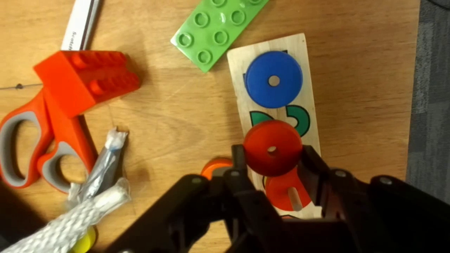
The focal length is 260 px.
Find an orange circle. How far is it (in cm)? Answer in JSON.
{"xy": [278, 183], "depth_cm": 18.2}
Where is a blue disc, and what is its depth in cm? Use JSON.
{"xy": [274, 63], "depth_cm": 17.0}
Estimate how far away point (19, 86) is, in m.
0.20
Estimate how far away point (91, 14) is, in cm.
18.2
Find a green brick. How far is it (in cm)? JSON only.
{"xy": [219, 18], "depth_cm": 16.2}
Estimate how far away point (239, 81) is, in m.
0.19
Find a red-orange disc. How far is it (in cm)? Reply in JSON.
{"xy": [272, 141], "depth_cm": 16.0}
